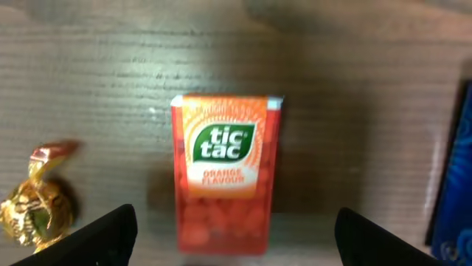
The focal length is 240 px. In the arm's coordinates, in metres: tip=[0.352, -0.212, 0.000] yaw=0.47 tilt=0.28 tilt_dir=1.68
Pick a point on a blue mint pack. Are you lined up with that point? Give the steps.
Blue mint pack: at (451, 246)
Spot straight below the gripper: (231, 222)
Offset right in the image ~ 0.088 m
Offset up in the image ~ -0.009 m
Image right, in the arm's axes = (cos(yaw), sin(yaw)) = (cos(0.47), sin(0.47)) = (0.892, 0.453)
Image up, in the arm's axes = (-sin(yaw), cos(yaw)) = (-0.453, 0.892)
Move = offset right * image right + offset up * image up = 0.088 * (0.892, 0.453) + (-0.009) * (-0.453, 0.892) = (0.083, 0.032) m
New position = tip + move = (0.352, -0.212) + (0.083, 0.032) = (0.435, -0.180) m
Distance to move = sqrt(0.083**2 + 0.032**2) = 0.089 m
Lined up (within 0.02 m)? 0.089 >= 0.02, so no
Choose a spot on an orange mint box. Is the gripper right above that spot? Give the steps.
Orange mint box: at (225, 125)
Spot straight below the gripper: (231, 222)
Offset right in the image ~ -0.003 m
Offset up in the image ~ 0.041 m
Image right, in the arm's axes = (cos(yaw), sin(yaw)) = (cos(0.47), sin(0.47)) = (0.892, 0.453)
Image up, in the arm's axes = (-sin(yaw), cos(yaw)) = (-0.453, 0.892)
Move = offset right * image right + offset up * image up = -0.003 * (0.892, 0.453) + 0.041 * (-0.453, 0.892) = (-0.021, 0.035) m
New position = tip + move = (0.352, -0.212) + (-0.021, 0.035) = (0.331, -0.177) m
Distance to move = sqrt((-0.021)**2 + 0.035**2) = 0.041 m
Lined up (within 0.02 m)? 0.041 >= 0.02, so no
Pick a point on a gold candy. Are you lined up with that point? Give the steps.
Gold candy: at (37, 213)
Spot straight below the gripper: (231, 222)
Offset right in the image ~ -0.077 m
Offset up in the image ~ 0.005 m
Image right, in the arm's axes = (cos(yaw), sin(yaw)) = (cos(0.47), sin(0.47)) = (0.892, 0.453)
Image up, in the arm's axes = (-sin(yaw), cos(yaw)) = (-0.453, 0.892)
Move = offset right * image right + offset up * image up = -0.077 * (0.892, 0.453) + 0.005 * (-0.453, 0.892) = (-0.071, -0.030) m
New position = tip + move = (0.352, -0.212) + (-0.071, -0.030) = (0.281, -0.242) m
Distance to move = sqrt((-0.071)**2 + (-0.030)**2) = 0.077 m
Lined up (within 0.02 m)? 0.077 >= 0.02, so no
